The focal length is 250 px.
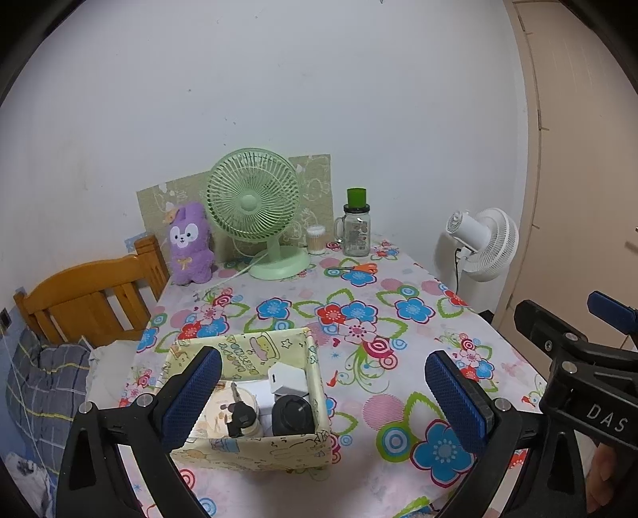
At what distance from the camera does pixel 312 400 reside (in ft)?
0.82

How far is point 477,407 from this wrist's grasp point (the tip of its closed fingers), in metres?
0.09

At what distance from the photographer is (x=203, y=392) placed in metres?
0.09

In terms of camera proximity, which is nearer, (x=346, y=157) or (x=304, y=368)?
(x=304, y=368)

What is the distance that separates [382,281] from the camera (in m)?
0.56

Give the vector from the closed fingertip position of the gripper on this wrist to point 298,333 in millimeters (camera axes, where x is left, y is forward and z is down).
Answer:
(28, 171, 34)

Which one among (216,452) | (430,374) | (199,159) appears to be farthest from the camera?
(199,159)

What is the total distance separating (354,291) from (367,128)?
0.51 m

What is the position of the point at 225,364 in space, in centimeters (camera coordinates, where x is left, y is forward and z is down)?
(13.3, 30.8, 11.9)

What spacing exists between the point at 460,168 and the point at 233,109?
0.82 metres

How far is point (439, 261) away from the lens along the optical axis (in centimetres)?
96.9

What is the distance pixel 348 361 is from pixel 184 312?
0.39m

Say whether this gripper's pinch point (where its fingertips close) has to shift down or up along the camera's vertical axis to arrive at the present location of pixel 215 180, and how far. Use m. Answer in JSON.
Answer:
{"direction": "up", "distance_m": 0.239}

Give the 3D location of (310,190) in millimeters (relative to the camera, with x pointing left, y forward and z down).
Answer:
(34, 700, -263)

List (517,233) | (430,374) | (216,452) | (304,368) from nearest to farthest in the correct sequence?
(430,374)
(216,452)
(304,368)
(517,233)

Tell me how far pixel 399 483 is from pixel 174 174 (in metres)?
0.82

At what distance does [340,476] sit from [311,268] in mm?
504

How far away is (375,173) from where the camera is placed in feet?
2.36

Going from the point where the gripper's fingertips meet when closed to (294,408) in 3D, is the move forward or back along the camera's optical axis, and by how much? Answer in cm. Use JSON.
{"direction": "forward", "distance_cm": 13.1}

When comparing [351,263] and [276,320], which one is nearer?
[276,320]

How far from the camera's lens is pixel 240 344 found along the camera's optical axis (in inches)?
11.78

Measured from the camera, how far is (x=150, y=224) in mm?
601

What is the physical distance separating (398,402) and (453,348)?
14.7cm

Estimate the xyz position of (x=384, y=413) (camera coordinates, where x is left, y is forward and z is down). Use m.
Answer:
(-0.084, 0.285, 0.179)

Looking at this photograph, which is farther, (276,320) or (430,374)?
(276,320)

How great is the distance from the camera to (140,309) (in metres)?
0.68

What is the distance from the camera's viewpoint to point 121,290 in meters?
0.62
